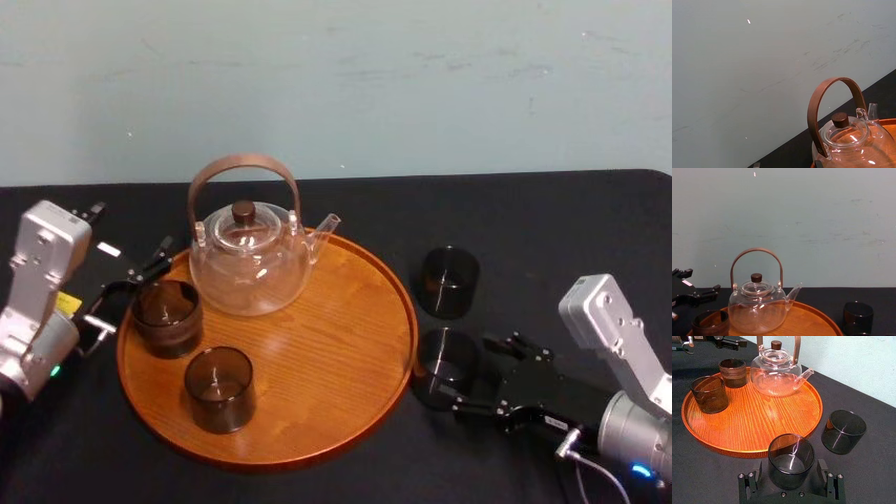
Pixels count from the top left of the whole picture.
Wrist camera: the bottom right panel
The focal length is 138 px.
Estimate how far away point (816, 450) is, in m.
0.267
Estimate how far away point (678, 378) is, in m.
0.412
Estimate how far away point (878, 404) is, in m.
0.397
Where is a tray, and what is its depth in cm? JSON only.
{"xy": [753, 420], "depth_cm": 30.7}
